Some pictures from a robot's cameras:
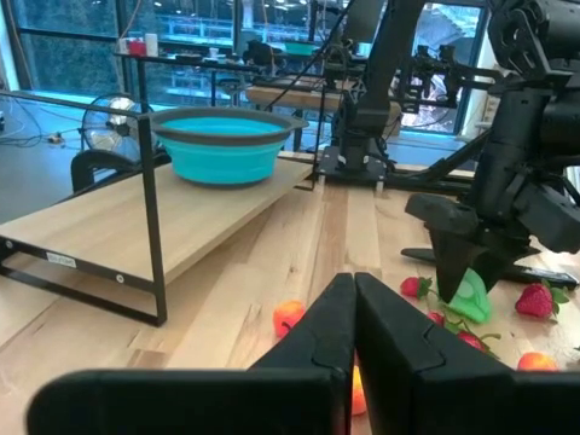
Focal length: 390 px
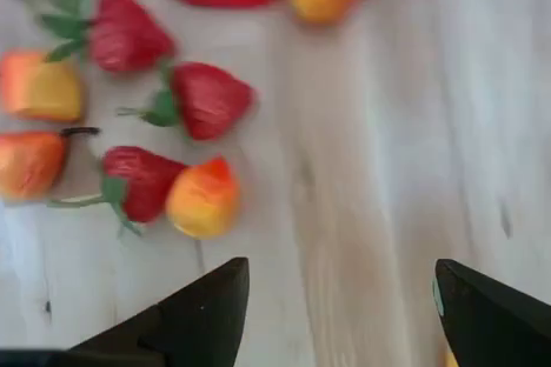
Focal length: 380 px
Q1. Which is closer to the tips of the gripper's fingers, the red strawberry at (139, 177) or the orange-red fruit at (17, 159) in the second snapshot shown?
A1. The red strawberry

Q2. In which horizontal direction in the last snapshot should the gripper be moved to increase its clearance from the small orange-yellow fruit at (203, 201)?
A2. Right

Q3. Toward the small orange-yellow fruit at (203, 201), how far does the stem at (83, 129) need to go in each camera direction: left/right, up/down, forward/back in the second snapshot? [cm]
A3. Right: 6.2 cm, down: 3.3 cm, back: 2.6 cm

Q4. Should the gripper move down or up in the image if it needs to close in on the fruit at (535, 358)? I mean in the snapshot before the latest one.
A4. Down

